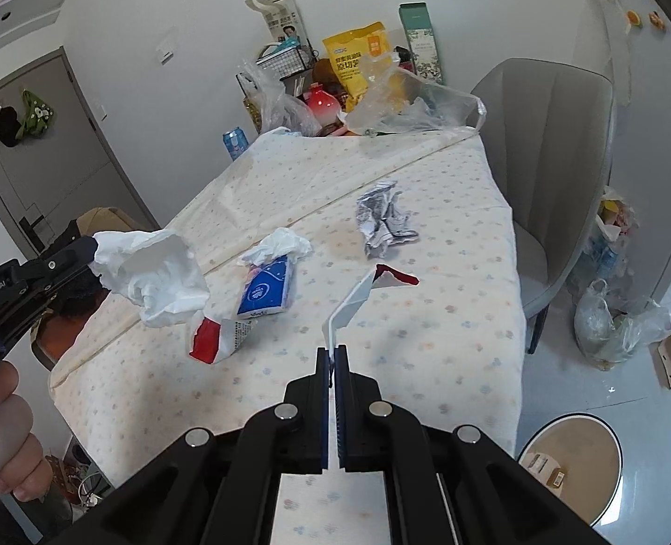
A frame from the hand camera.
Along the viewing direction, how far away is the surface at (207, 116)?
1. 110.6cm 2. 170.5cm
1
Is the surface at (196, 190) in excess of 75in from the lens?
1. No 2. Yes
1
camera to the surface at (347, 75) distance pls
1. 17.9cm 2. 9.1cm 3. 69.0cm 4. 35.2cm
3
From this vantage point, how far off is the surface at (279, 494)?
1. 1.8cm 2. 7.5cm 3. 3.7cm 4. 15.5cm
4
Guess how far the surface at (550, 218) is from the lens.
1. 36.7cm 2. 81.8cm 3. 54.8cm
3
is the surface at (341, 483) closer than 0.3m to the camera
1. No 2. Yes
2
